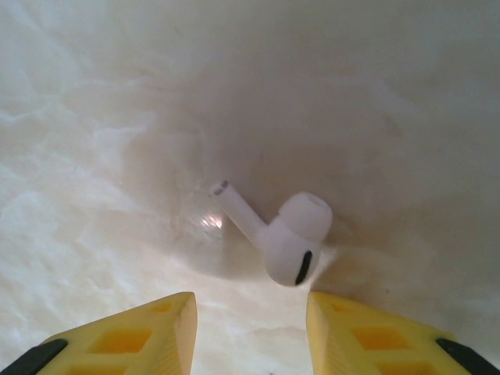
sideways offset the earbud at (289, 242) vs gripper
(Unit: inches)
right by 0.4
